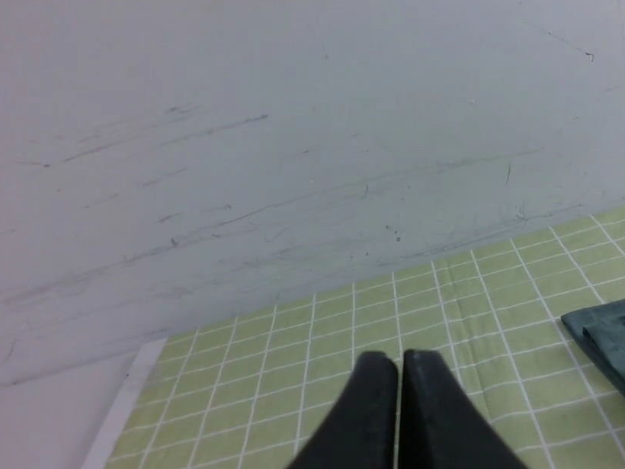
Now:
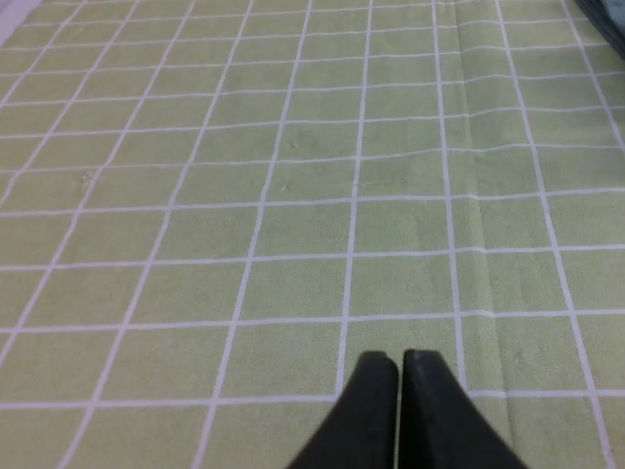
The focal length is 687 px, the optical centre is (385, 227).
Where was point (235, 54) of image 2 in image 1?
hidden
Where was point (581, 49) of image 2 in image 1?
[596, 402]
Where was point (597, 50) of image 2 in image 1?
[609, 401]
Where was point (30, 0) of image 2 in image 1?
[114, 427]
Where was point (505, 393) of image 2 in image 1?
out of view
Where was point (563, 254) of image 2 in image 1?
out of view
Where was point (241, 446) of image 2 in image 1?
out of view
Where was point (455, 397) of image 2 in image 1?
on the gripper
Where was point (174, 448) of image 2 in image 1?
out of view
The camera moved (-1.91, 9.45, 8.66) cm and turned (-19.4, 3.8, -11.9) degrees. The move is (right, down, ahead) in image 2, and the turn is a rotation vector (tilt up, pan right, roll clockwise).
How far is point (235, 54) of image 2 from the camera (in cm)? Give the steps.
In image 1: hidden, so can't triangulate
Depth ≈ 48.3 cm
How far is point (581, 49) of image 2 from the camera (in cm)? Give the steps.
In image 1: (596, 402)
Lens distortion: small
With the camera's turn undone = (596, 402) rotated by (19.4, -3.8, 11.9) degrees = (526, 199)
Disparity in y = 199 − 49 = 150 px
Pixels from centre = 199 − 227 = -28 px
Depth = (focal length × move down − pixels from centre × move ahead) / disparity = (687 × 9.45 − (-28) × 8.66) / 150 = (6492.15 − (-242.48)) / 150 = 6734.63 / 150 = 44.9 cm
